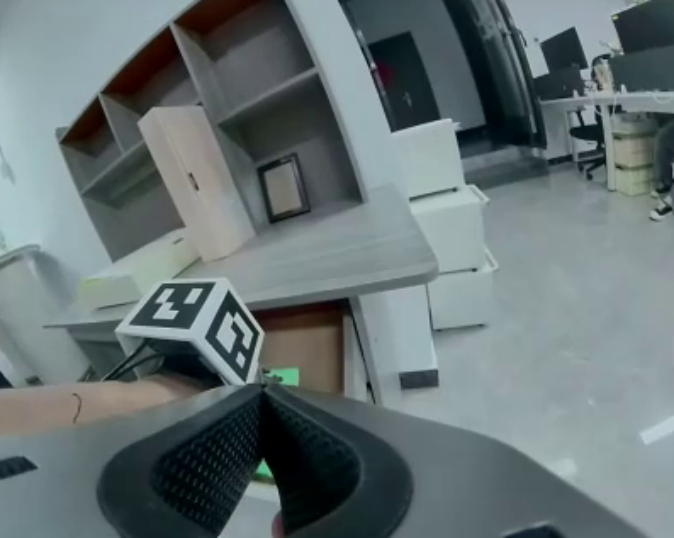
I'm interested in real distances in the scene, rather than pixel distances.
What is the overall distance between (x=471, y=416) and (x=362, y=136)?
885 millimetres

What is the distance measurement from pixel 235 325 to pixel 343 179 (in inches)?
20.49

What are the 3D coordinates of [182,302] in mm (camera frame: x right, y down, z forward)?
(-106, 25, 155)

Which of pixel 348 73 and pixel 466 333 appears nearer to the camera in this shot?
pixel 348 73

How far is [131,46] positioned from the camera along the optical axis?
0.437 metres

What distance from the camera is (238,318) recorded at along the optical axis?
0.179 meters

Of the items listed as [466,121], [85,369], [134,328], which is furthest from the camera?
[466,121]

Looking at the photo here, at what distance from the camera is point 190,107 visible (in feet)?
1.366

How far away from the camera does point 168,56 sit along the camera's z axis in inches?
17.79

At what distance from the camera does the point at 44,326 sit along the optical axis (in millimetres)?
431

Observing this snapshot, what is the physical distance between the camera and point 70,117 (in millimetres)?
531

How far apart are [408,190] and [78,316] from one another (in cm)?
114.8

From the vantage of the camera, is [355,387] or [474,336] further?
[474,336]

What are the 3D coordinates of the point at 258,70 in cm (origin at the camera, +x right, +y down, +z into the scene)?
(-16.4, -48.2, 49.8)

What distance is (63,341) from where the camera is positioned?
32.13 inches

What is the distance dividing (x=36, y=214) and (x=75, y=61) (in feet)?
3.039

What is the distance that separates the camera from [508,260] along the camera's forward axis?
4.664 feet

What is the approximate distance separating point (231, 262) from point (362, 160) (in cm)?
38.7

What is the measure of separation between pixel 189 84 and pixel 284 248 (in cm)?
56.2

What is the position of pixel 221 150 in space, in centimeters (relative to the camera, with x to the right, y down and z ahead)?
(-24.7, -26.8, 49.3)

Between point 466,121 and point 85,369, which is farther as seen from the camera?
point 466,121

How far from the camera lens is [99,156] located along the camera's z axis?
0.614 metres

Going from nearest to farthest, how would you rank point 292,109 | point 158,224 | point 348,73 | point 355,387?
point 355,387 → point 348,73 → point 292,109 → point 158,224
